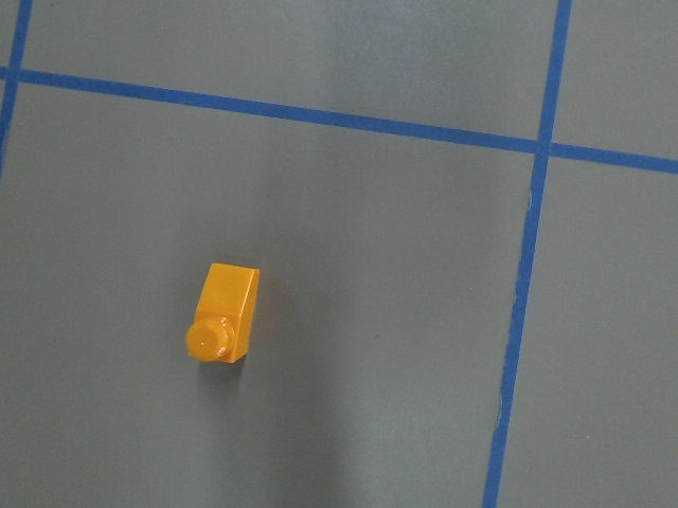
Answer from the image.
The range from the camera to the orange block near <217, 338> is 12.1 in.
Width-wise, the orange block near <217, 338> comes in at 1.6 in.
